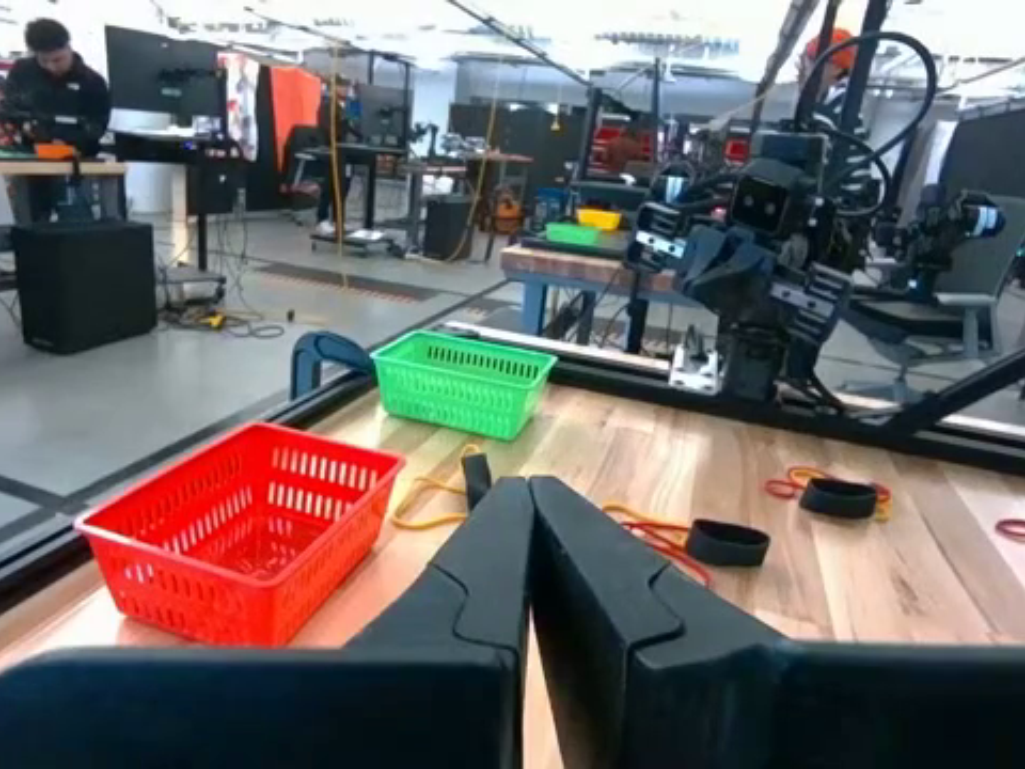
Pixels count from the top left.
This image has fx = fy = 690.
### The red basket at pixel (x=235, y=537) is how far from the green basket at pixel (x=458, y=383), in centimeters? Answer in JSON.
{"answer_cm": 24.2}

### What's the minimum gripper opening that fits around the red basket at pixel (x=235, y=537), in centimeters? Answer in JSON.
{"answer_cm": 16.9}

